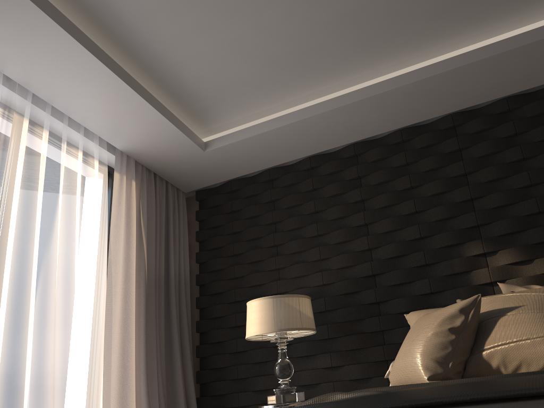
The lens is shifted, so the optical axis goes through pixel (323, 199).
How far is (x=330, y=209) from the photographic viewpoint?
147 inches

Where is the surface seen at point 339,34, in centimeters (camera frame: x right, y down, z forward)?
(10, -102, 290)

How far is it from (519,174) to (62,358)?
3.11 meters

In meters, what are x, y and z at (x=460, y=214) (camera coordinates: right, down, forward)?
(0.97, 0.11, 3.31)

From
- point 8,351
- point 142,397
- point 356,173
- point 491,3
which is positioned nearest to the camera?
point 8,351

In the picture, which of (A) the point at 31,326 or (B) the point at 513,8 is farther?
(B) the point at 513,8

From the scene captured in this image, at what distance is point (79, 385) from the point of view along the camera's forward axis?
9.33 ft

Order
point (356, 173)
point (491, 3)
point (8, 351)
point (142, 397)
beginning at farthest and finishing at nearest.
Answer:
point (356, 173)
point (142, 397)
point (491, 3)
point (8, 351)

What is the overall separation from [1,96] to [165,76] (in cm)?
93

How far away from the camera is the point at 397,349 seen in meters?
3.21

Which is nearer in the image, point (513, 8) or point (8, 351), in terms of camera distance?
point (8, 351)

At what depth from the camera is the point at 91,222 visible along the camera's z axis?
3142mm

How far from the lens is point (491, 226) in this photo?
3.20 meters

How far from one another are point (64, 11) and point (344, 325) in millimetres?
2637

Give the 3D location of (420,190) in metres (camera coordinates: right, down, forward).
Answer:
(0.73, -0.06, 3.50)

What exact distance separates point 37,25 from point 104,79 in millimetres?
486

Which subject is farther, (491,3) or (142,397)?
(142,397)

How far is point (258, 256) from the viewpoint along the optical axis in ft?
12.7

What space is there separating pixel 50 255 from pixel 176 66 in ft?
4.54

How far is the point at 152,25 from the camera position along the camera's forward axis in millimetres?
2671

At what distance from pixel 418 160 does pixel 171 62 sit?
1884 mm

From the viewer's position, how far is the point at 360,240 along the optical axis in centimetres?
356

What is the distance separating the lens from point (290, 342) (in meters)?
3.54
